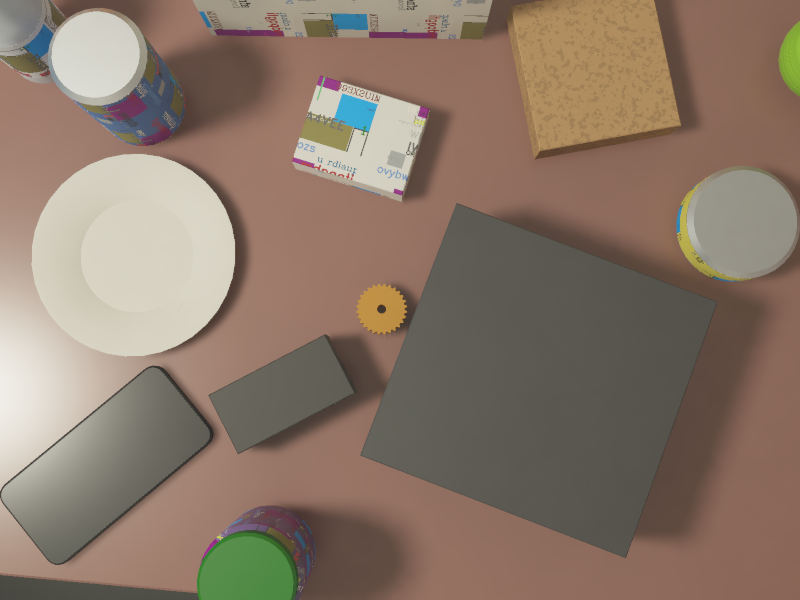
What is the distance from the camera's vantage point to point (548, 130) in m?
0.715

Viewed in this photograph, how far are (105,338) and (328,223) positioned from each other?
0.191m

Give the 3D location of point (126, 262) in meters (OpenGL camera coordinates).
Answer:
(-0.211, 0.029, -0.733)

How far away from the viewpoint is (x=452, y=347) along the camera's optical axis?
64.9 cm

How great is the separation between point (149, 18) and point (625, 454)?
0.493 m

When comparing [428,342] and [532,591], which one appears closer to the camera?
[428,342]

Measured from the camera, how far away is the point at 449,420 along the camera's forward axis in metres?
0.645

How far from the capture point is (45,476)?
71.6 cm

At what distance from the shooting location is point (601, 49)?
28.34 inches

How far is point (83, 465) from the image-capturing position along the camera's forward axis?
0.717 meters

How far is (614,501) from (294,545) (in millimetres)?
217

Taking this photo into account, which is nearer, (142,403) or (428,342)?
(428,342)

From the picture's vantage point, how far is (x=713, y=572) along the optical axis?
72.0 centimetres

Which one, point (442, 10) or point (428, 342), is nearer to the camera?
point (428, 342)

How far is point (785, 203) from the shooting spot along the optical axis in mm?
706

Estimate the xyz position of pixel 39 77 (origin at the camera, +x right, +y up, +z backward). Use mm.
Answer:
(-278, 172, -732)

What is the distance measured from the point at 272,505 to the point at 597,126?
0.377 m
